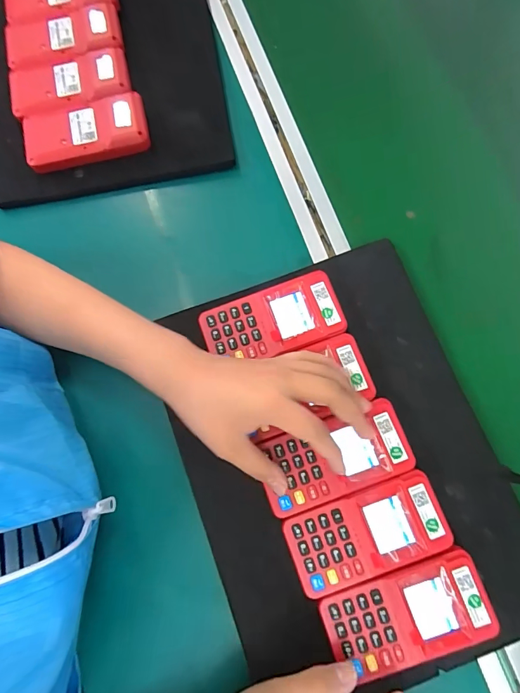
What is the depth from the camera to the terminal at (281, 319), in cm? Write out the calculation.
Opposite edges: (206, 347), (337, 298)
True span across the view ≈ 12.6 cm
Apparent span = √((337 - 206)² + (347 - 298)²) = 140 px
Focal length ≈ 400 px
Depth = focal length · true span / apparent span = 400 · 12.6 / 140 = 36.0 cm
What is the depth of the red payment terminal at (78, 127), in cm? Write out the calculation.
Opposite edges: (24, 149), (146, 119)
True span across the view ≈ 13.3 cm
Apparent span = √((146 - 24)² + (149 - 119)²) = 126 px
Depth = focal length · true span / apparent span = 400 · 13.3 / 126 = 42.2 cm
